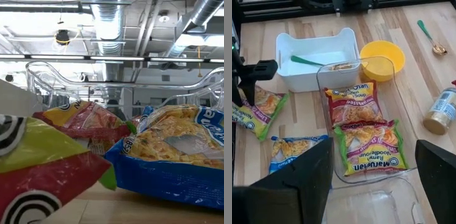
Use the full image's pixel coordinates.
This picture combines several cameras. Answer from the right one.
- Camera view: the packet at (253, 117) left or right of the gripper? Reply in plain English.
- The side of the gripper that the packet at (253, 117) is on is the left.
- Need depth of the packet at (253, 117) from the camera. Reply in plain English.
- The estimated depth of the packet at (253, 117) from the camera is 45.4 centimeters.
